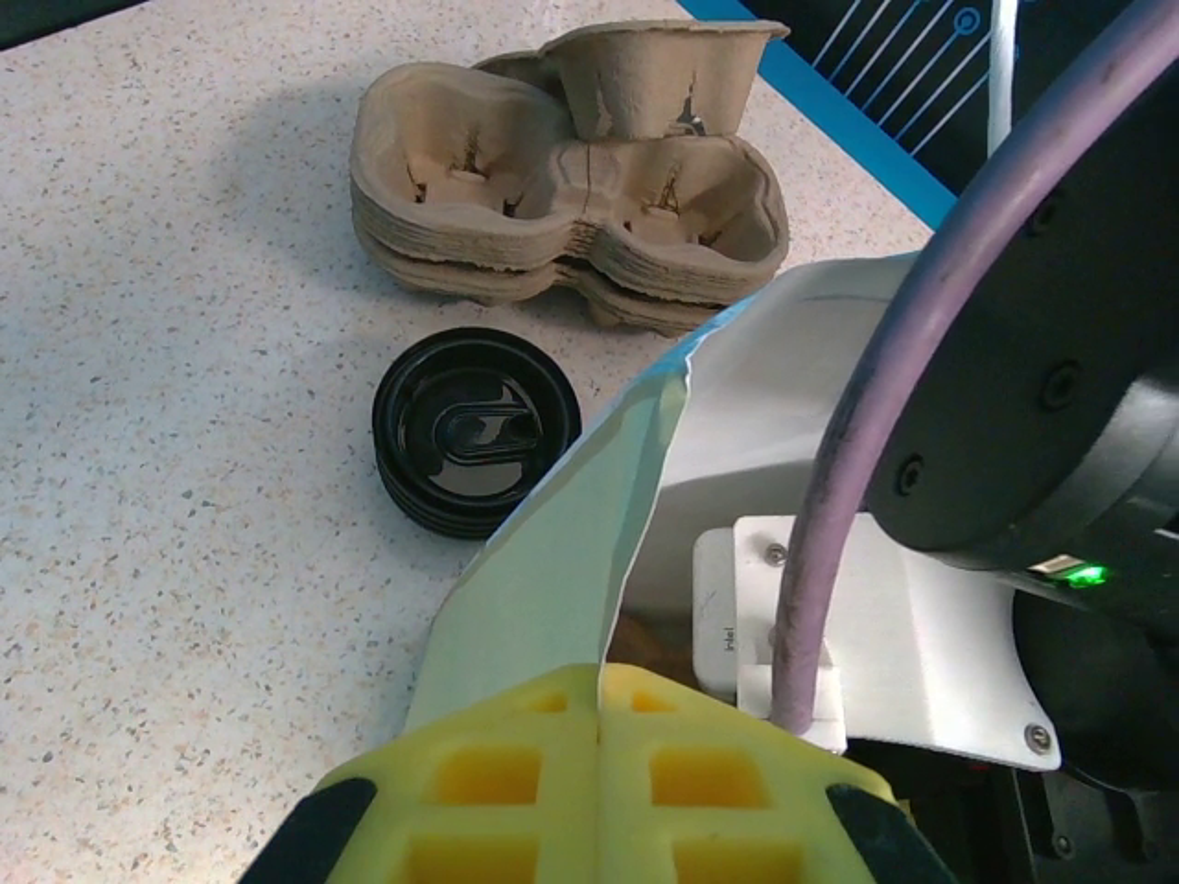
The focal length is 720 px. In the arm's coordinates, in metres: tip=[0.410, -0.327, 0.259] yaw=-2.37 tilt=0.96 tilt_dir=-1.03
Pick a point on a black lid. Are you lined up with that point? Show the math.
Black lid: at (476, 415)
Spot straight below the gripper: (421, 758)
Gap right in the image ≈ 0.004 m
Gap up in the image ≈ 0.144 m
Image right, in the arm's axes = (cos(yaw), sin(yaw)) = (cos(-2.37), sin(-2.37)) = (-0.717, -0.697)
Image up, in the arm's axes = (-sin(yaw), cos(yaw)) = (0.697, -0.717)
Move = gap right × image right + gap up × image up = 0.004 × (-0.717, -0.697) + 0.144 × (0.697, -0.717) = (0.097, -0.106) m
New position = tip + move = (0.410, -0.327) + (0.097, -0.106) = (0.507, -0.433) m
Distance to move = √(0.097² + (-0.106)²) = 0.144 m
Lined up (within 0.02 m)? 0.144 ≥ 0.02, so no
